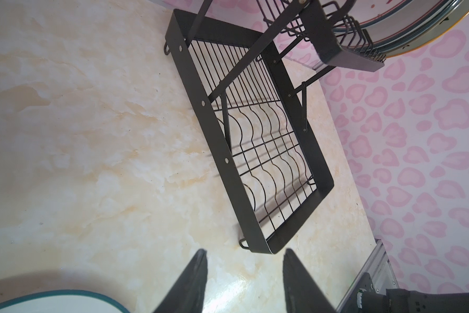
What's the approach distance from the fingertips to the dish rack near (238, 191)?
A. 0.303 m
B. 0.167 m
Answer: B
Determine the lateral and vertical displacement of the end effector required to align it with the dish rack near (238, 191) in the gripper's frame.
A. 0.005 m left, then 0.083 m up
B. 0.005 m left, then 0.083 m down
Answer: B
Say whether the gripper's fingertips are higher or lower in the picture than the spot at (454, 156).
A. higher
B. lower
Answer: B
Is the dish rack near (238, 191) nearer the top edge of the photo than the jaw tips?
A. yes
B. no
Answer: A
